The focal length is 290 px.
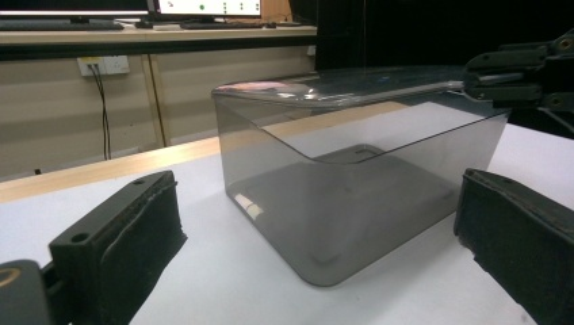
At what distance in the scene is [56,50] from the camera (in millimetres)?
806

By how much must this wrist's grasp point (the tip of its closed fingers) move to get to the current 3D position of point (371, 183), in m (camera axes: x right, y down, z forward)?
(0.041, 0.005, 0.063)

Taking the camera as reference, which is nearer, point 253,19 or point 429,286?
point 429,286

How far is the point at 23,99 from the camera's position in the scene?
1066 millimetres

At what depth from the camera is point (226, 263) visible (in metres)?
0.221

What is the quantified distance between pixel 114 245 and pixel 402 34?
1.535 meters

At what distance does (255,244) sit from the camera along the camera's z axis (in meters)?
0.238

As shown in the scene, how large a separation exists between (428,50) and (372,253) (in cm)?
132.9

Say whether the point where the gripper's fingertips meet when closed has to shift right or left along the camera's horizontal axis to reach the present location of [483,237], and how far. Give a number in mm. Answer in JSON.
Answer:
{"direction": "right", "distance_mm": 45}

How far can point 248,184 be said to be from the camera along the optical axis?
0.245 m

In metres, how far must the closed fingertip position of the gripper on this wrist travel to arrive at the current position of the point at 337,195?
0.058

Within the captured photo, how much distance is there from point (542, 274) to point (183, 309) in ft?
0.609

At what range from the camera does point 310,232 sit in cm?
18.6

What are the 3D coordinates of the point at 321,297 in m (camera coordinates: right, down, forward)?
(0.023, 0.090, 0.197)

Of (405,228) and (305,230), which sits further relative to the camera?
(405,228)

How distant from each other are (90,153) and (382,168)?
142.4 centimetres

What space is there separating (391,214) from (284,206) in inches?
3.00

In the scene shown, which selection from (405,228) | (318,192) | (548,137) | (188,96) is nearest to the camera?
(318,192)

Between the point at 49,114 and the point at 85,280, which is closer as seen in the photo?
the point at 85,280

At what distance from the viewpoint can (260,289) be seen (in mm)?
202

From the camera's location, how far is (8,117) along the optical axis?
106.3 cm

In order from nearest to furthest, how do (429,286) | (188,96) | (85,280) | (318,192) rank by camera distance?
(85,280), (318,192), (429,286), (188,96)

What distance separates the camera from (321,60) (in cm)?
140.2

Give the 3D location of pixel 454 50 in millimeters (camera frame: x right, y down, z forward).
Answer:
(686, -462, 1202)

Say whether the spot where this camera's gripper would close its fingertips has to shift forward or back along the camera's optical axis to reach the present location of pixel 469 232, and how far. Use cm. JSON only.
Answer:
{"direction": "back", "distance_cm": 2.6}

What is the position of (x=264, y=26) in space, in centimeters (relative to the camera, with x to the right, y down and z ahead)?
(-13.1, -78.1, 167.7)

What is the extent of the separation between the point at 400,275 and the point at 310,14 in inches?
79.43
